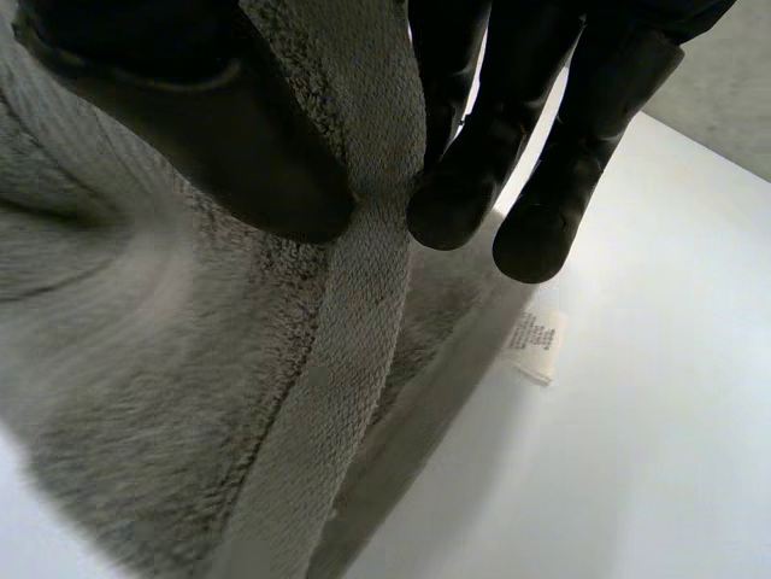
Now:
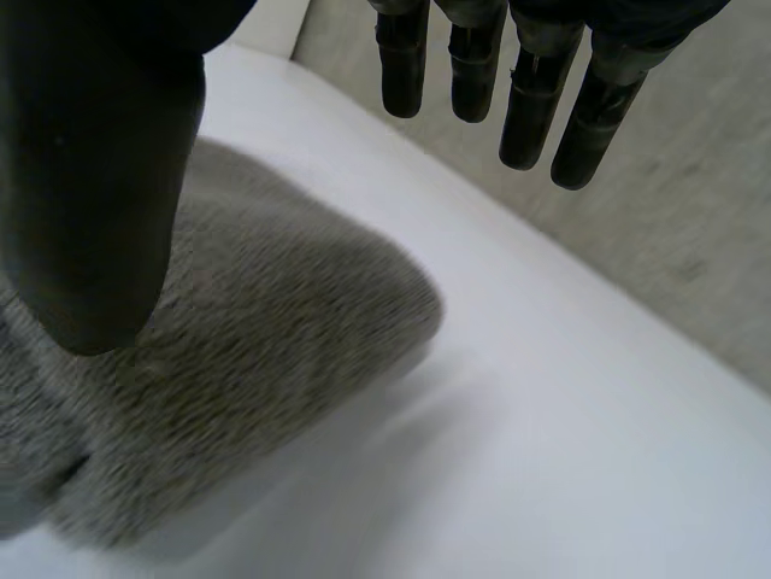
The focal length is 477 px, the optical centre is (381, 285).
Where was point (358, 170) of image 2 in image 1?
out of view
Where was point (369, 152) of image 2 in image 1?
out of view
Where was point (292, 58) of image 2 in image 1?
out of view
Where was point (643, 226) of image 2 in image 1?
out of view
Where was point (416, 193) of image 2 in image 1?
out of view
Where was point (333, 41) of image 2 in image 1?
out of view
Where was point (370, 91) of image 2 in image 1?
out of view
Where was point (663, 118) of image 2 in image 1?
out of view
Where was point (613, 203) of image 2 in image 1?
out of view
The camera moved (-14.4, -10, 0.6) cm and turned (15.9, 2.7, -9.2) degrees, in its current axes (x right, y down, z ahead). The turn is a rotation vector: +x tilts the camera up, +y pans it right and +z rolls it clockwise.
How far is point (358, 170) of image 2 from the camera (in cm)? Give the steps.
Same point in image 1: out of view, so can't triangulate
Depth ≈ 57.1 cm
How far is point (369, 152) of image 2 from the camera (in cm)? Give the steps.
Same point in image 1: out of view, so can't triangulate
Depth ≈ 64.8 cm
